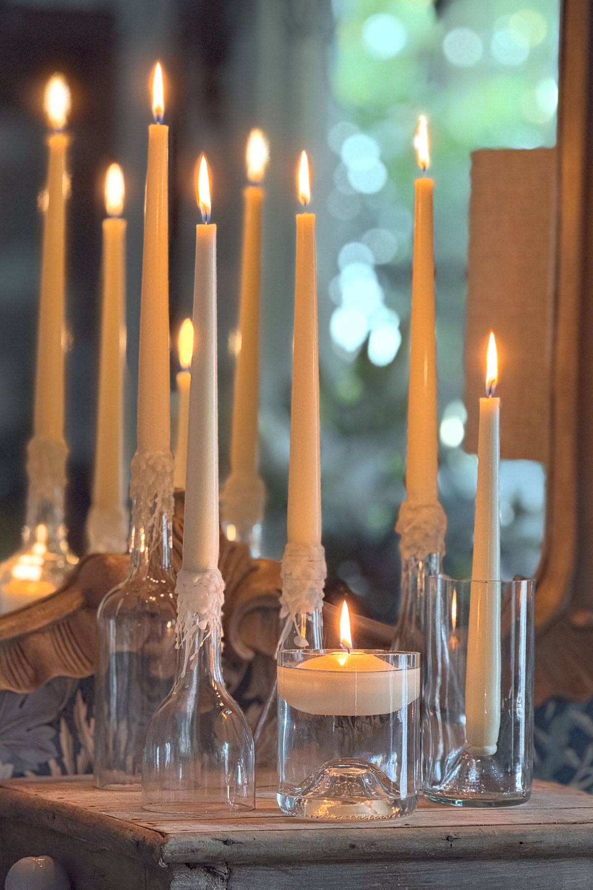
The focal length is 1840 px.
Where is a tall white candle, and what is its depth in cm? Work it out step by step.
Location: (487, 572)
Edges: (479, 754), (490, 337)
Span in the image = sqrt((490 - 479)^2 + (754 - 337)^2) = 417 px
Actual span: about 28.6 cm
Distance = focal length * actual span / span in the image = 1840 * 28.6 / 417 = 126.2 cm
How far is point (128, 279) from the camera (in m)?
1.433
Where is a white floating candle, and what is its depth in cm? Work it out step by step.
Location: (348, 681)
Edges: (278, 679), (419, 685)
Span in the image = sqrt((419 - 278)^2 + (685 - 679)^2) = 141 px
Actual span: about 9.0 cm
Distance = focal length * actual span / span in the image = 1840 * 9.0 / 141 = 117.4 cm
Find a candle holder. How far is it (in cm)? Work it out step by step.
Location: (138, 630)
Edges: (116, 785), (159, 451)
Span in the image = sqrt((159 - 116)^2 + (785 - 451)^2) = 337 px
Actual span: about 24.3 cm
Distance = focal length * actual span / span in the image = 1840 * 24.3 / 337 = 132.7 cm
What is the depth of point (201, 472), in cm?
122.4
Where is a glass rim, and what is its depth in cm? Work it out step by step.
Location: (488, 581)
Edges: (429, 578), (536, 581)
Span in the image = sqrt((536 - 429)^2 + (581 - 578)^2) = 107 px
Actual span: about 7.4 cm
Distance = focal length * actual span / span in the image = 1840 * 7.4 / 107 = 127.3 cm
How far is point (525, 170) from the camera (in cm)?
157.2
